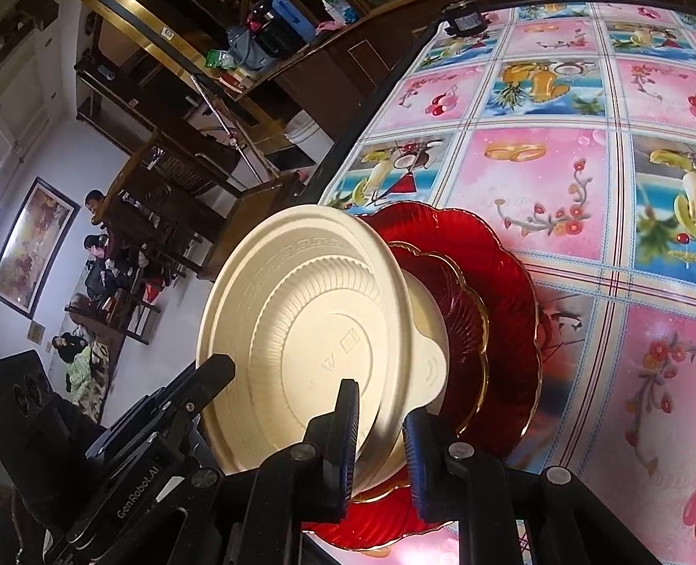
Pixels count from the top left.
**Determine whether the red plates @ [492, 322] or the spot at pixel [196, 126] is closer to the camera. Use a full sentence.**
For the red plates @ [492, 322] versus the spot at pixel [196, 126], closer to the camera is the red plates @ [492, 322].

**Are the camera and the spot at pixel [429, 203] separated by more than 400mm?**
No.

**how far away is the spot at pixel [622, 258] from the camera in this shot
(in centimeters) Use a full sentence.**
The spot at pixel [622, 258] sits 13.9cm from the camera.

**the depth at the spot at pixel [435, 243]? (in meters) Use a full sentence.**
The camera sees the spot at pixel [435, 243] at a depth of 0.188m.

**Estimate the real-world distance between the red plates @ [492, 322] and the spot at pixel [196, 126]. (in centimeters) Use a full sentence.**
The red plates @ [492, 322] and the spot at pixel [196, 126] are 437.5cm apart.

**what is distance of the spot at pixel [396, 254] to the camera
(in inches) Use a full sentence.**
The range from the camera to the spot at pixel [396, 254] is 8.2in.

